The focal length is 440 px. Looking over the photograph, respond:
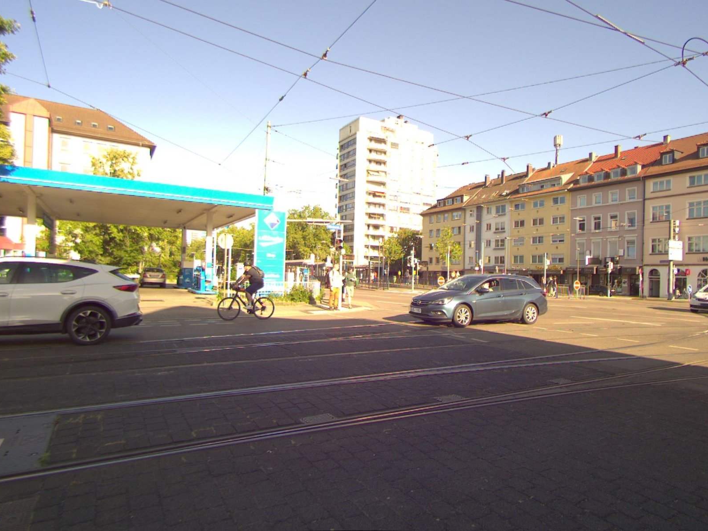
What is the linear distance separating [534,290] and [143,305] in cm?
1082

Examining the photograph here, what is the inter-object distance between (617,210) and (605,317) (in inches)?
1971

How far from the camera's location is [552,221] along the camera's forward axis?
2549 inches

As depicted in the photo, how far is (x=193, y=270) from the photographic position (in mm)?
26224

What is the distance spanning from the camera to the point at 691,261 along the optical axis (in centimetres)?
4904

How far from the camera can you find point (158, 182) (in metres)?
20.8

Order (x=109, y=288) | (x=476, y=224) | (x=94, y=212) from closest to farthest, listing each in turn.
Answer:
1. (x=109, y=288)
2. (x=94, y=212)
3. (x=476, y=224)

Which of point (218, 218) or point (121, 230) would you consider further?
point (121, 230)

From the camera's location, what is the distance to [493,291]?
1262 cm

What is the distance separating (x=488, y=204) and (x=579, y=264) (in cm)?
2156

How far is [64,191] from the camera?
846 inches

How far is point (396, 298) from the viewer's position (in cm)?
2443

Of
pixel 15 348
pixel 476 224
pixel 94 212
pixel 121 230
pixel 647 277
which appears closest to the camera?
pixel 15 348

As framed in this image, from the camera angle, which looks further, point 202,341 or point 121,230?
point 121,230

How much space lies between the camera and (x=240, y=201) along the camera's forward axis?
22745mm

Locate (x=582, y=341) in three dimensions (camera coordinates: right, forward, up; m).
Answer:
(4.82, 9.15, -1.55)

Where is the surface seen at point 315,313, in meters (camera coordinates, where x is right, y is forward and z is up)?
(-1.30, 14.70, -1.56)

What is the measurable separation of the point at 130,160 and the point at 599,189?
59.9 m

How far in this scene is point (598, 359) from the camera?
23.6 ft

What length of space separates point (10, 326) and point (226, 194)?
1582cm

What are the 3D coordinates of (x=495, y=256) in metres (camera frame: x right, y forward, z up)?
(24.70, 75.72, 1.52)

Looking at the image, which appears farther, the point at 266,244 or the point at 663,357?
the point at 266,244

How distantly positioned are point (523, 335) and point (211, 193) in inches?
677
